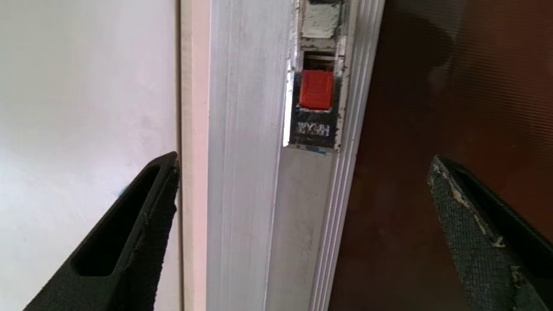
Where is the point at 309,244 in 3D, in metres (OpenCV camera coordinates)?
(0.018, 0.046, 0.192)

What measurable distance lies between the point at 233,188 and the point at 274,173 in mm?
24

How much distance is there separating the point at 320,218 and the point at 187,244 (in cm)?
36.8

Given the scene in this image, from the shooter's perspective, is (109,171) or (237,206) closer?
(237,206)

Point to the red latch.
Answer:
[316, 89]

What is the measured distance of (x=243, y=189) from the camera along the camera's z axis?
0.639 ft

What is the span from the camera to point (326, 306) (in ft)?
0.66

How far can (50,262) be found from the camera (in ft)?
1.79

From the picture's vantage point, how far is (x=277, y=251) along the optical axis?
0.652 feet

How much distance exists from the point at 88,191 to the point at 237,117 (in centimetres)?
40.2

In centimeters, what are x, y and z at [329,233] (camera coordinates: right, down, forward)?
(2.7, 3.9, 18.6)

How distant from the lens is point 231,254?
0.680 feet

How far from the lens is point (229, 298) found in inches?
8.44

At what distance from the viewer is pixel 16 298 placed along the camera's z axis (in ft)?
1.93

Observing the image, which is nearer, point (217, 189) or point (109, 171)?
point (217, 189)

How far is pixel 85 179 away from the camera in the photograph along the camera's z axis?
0.50m

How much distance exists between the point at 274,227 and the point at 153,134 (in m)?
0.32

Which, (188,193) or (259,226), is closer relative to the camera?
(259,226)
